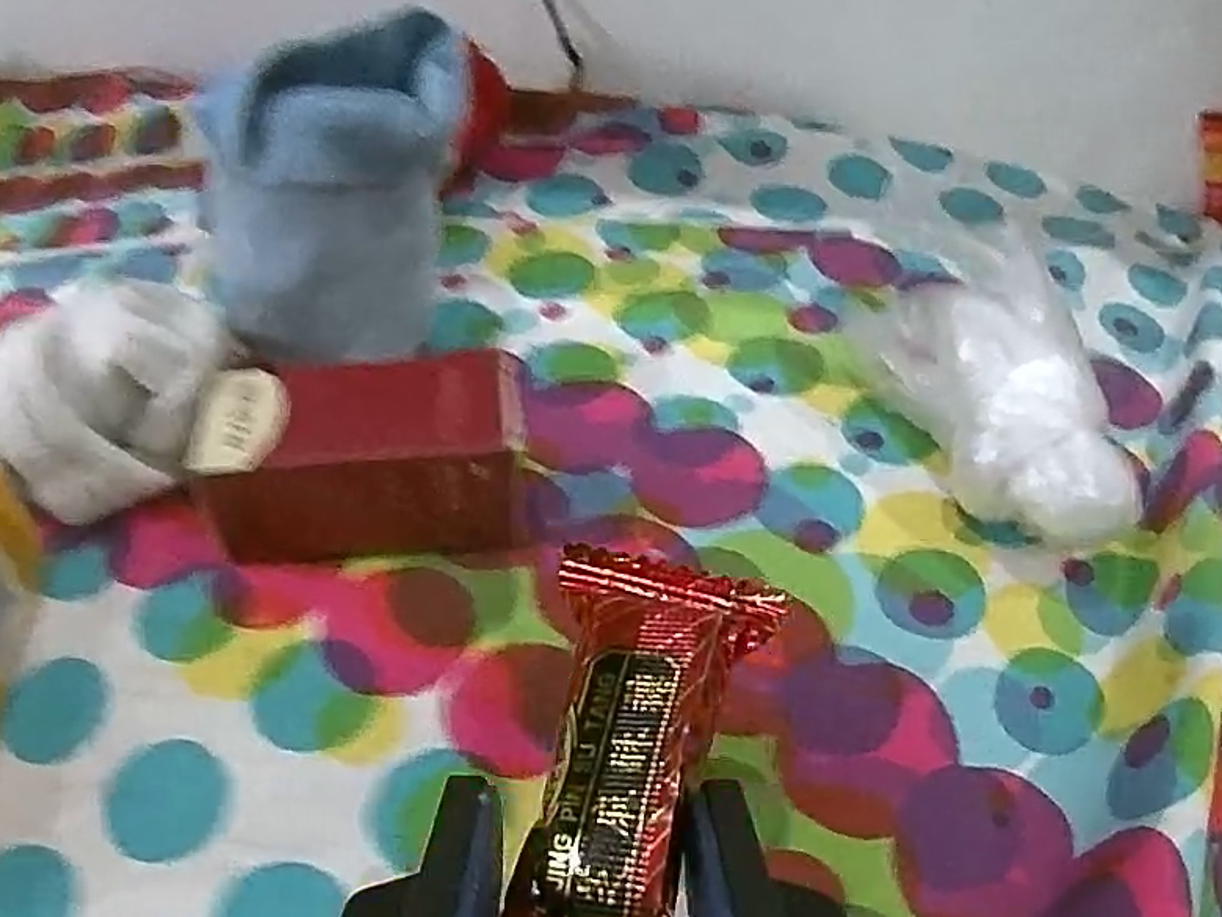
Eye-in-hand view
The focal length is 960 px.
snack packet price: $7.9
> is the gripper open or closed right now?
its jaws are partly open, with a packet between them.
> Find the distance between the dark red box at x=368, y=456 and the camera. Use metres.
approximately 0.170 m
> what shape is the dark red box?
a rectangular block
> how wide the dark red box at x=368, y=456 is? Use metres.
approximately 0.038 m
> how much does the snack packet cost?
$7.9
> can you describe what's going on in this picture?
a gripper is reaching over a white cloth covered in colourful dots, with a shiny red wrapped packet between its black jaws. around it are a dark red box, a blue fabric item standing upright, a bundled white cloth and a crumpled clear plastic bag. there's a plain pale wall at the back.
